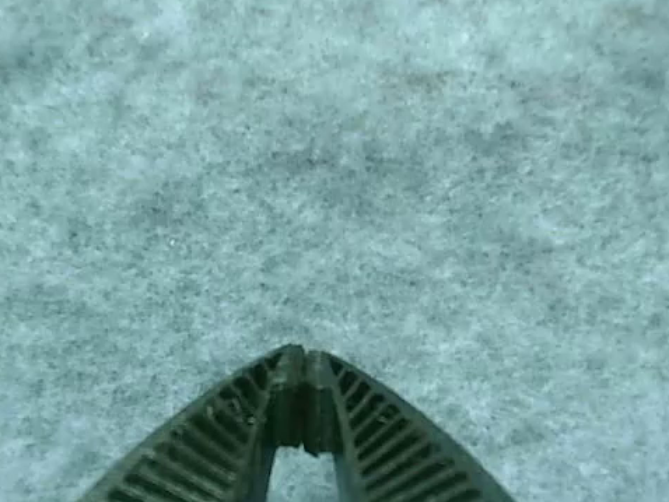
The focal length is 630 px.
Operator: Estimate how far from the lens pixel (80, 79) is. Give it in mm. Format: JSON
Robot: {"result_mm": 157}
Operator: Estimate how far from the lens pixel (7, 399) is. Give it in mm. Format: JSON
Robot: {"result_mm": 147}
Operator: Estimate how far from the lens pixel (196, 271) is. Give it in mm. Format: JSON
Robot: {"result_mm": 147}
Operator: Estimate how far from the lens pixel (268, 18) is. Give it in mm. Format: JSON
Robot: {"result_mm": 155}
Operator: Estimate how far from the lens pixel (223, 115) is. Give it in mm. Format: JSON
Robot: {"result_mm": 152}
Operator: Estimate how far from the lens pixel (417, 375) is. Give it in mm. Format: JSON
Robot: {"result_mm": 140}
